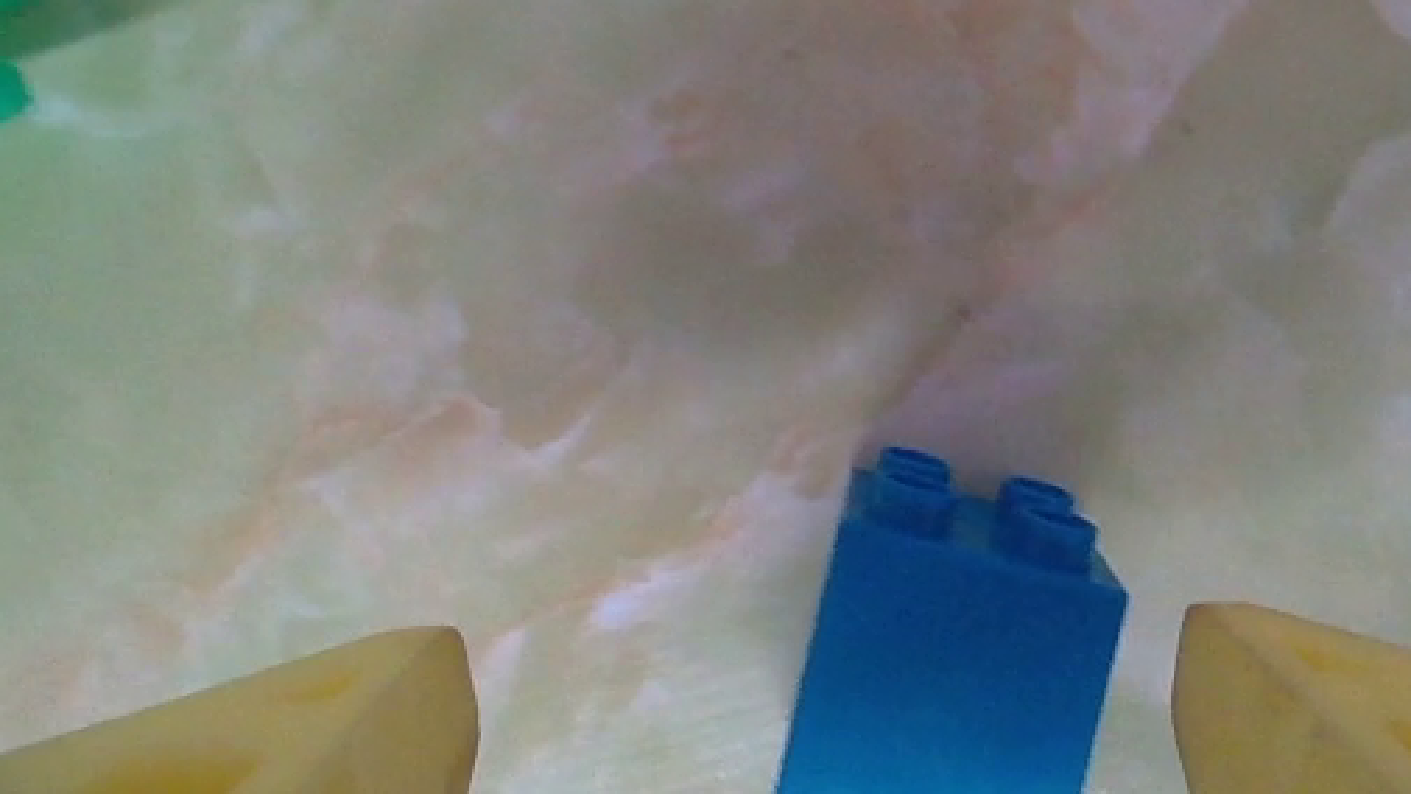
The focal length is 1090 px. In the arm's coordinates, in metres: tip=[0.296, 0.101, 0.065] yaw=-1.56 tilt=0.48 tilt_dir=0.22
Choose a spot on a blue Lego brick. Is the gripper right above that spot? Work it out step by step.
Blue Lego brick: at (970, 616)
Going straight down, the gripper lands at: (845, 589)
Error right in the picture ~ 0.013 m
Error up in the picture ~ -0.003 m
Picture right, in the arm's axes = (cos(yaw), sin(yaw)) = (cos(-1.56), sin(-1.56)) = (0.011, -1.000)
Picture up, in the arm's axes = (-sin(yaw), cos(yaw)) = (1.000, 0.011)
Move = error right * picture right + error up * picture up = 0.013 * (0.011, -1.000) + (-0.003) * (1.000, 0.011) = (-0.003, -0.013) m
Target = tip + move = (0.296, 0.101) + (-0.003, -0.013) = (0.293, 0.088) m
Length of the move = sqrt((-0.003)**2 + (-0.013)**2) = 0.013 m
Lined up (within 0.02 m)? 0.013 < 0.02, so yes
